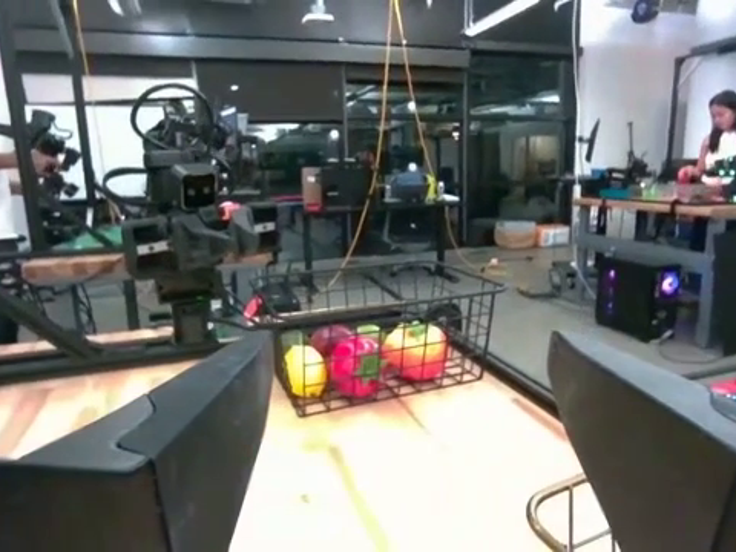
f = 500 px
The depth of the spot at column 151, row 382 is 0.65 m.
Between the spot at column 578, row 384 and the spot at column 269, row 103, the one that comes first in depth is the spot at column 578, row 384.
In camera coordinates, the spot at column 410, row 239 has a depth of 4.73 m.
From the viewpoint of this photo, the spot at column 693, row 348 is 2.89 m away.
The distance between the camera and the spot at column 546, row 316 comes out to 3.54 m.
Measured point to point, the spot at column 410, row 239 and the spot at column 322, row 175 are 1.13 m apart.
From where the picture was taken, the spot at column 322, row 175 is about 4.03 m away.
